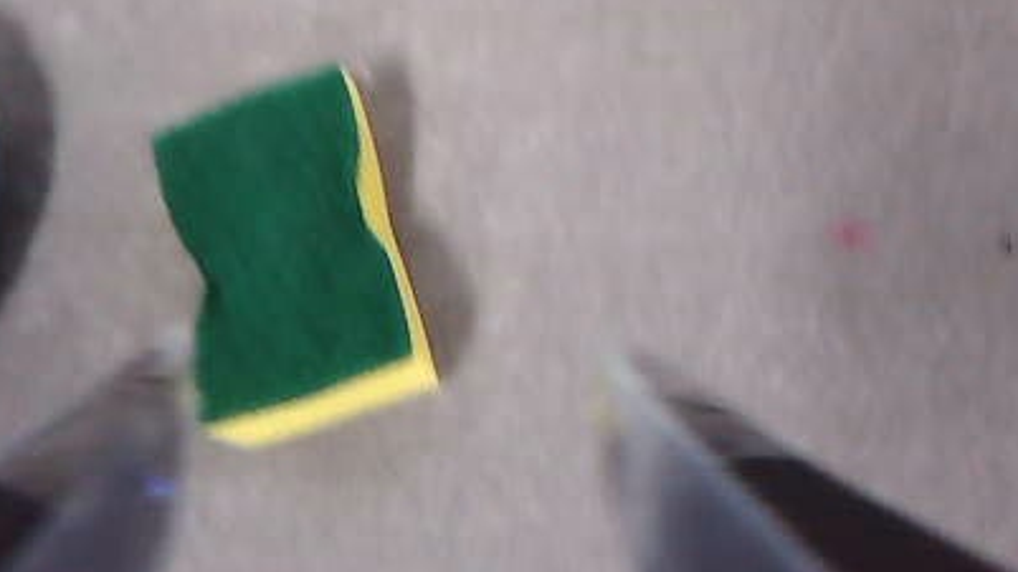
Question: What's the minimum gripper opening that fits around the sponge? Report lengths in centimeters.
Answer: The estimated width of the sponge is 5.8cm.

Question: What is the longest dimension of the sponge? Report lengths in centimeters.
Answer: The length of the sponge is about 10.1cm.

